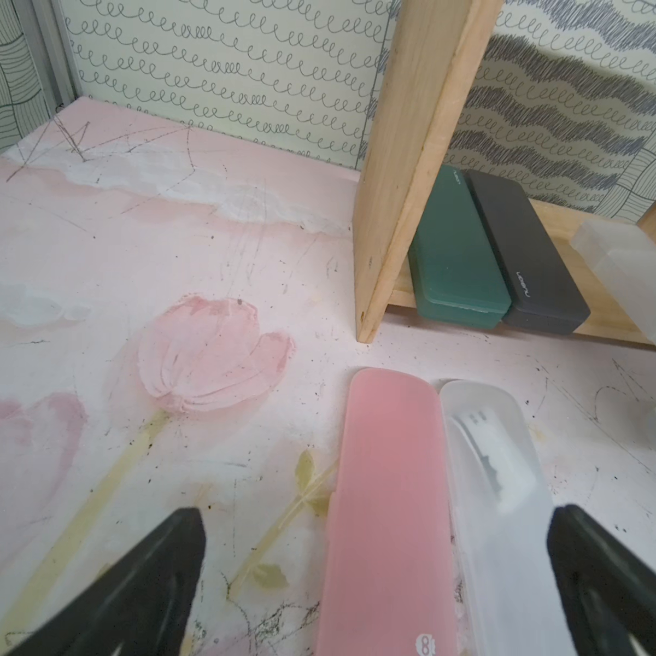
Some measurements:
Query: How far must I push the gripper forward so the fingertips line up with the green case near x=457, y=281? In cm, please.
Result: 19.8
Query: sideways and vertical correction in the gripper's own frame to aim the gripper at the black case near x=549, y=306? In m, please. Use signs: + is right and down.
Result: +0.135, +0.034
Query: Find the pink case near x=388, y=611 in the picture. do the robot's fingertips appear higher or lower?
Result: Higher
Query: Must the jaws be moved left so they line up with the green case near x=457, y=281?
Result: No
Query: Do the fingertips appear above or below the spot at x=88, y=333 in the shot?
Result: Below
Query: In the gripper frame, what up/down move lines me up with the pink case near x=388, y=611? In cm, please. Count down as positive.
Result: +13.4
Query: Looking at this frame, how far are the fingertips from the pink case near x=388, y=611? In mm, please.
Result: 142
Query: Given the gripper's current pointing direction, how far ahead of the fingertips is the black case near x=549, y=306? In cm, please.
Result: 19.9
